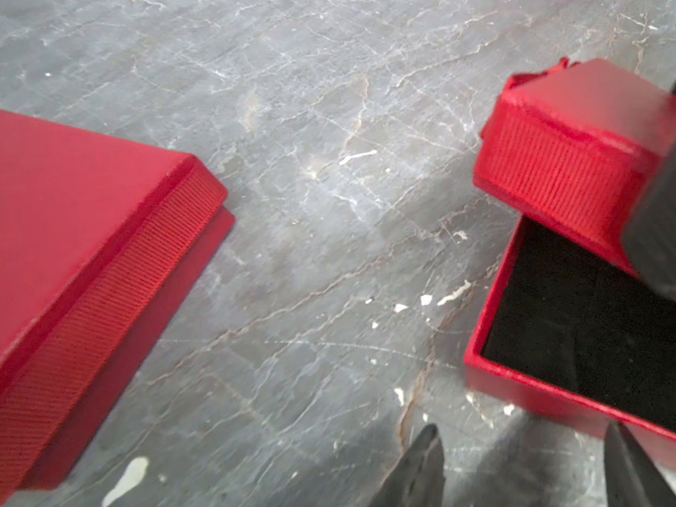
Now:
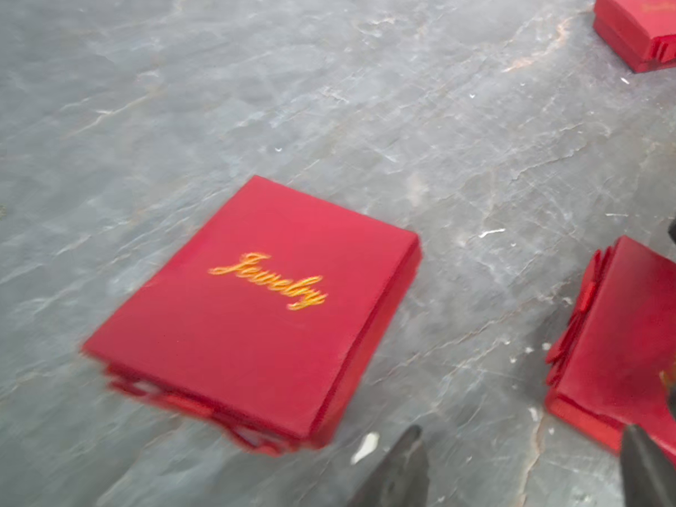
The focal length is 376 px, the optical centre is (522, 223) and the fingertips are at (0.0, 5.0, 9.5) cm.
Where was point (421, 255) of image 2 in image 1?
[245, 194]
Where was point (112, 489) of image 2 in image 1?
out of view
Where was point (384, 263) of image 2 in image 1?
[122, 199]
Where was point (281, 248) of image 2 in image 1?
out of view
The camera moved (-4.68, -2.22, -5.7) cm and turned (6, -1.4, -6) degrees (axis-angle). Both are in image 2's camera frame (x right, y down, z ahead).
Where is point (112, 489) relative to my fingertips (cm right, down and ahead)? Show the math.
In image 1: out of view, so can't triangulate
Estimated depth ~ 13.5 cm
Right of the camera ~ -14.8 cm
Down from the camera ~ 8.9 cm
Offset = (right, down, depth) - fingertips = (-14.8, 8.9, 13.5) - (0.0, 5.0, 9.5) = (-14.8, 3.9, 4.0) cm
Between the fingers? no
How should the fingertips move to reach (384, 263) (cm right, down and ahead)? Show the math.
In image 1: (122, 199)
Lens distortion: small
Without the rotation = (122, 199) rotated by (-6, 1.4, 6) degrees = (146, 199)
Disparity in x = 146 - 384 = -238 px
Pixels from centre = 146 - 522 = -376 px
Depth = (focal length * move right - pixels from centre * move ahead) / disparity = (376 * (-4.68) - (-376) * (-5.7)) / (-238) = (-1759.68 - 2143.2) / (-238) = -3902.88 / (-238) = 16.4 cm
Right of the camera = (x - centre x) * depth / focal length = (384 - 522) * 16.4 / 376 = -6.0 cm
Down from the camera = (y - centre y) * depth / focal length = (263 - 223) * 16.4 / 376 = 1.7 cm
Offset = (right, down, depth) - fingertips = (-6.0, 1.7, 16.4) - (0.0, 5.0, 9.5) = (-6.0, -3.3, 6.9) cm
Between the fingers? no
